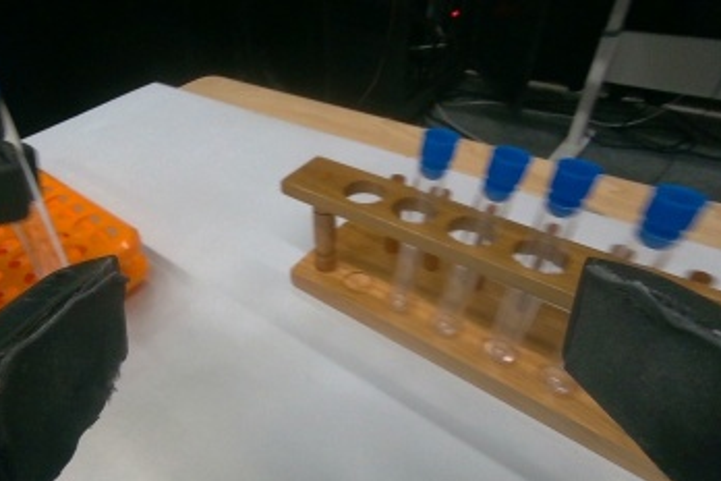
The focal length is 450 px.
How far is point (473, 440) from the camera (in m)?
0.221
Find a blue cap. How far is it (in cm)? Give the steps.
Pixel: (577, 171)
Opposite edges: (551, 213), (584, 160)
Size in pixels = sqrt((584 - 551)^2 + (213 - 160)^2) = 62 px
Real size ≈ 2.3 cm
Distance from the camera = focal length * real size / size in pixels = 450 * 2.3 / 62 = 16.7 cm
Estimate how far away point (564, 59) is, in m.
1.869
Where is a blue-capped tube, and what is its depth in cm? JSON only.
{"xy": [510, 160], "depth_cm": 18.0}
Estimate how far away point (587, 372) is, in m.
0.082
